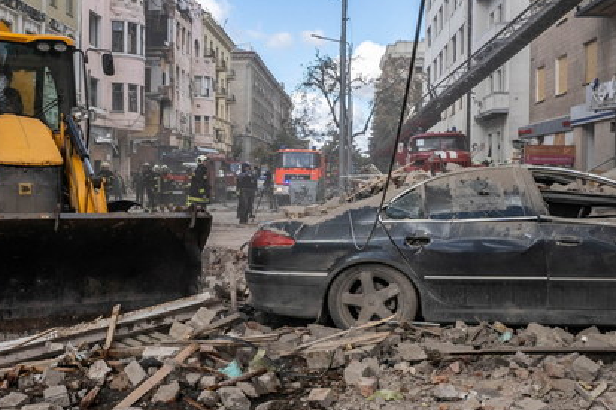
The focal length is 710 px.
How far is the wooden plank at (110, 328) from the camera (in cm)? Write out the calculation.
Opposite edges: (117, 305), (105, 352)
Actual size ≈ 39.6 cm
Size in the image = sqrt((117 - 105)^2 + (352 - 305)^2) = 49 px
Depth = focal length * actual size / size in the image = 710 * 39.6 / 49 = 573.8 cm
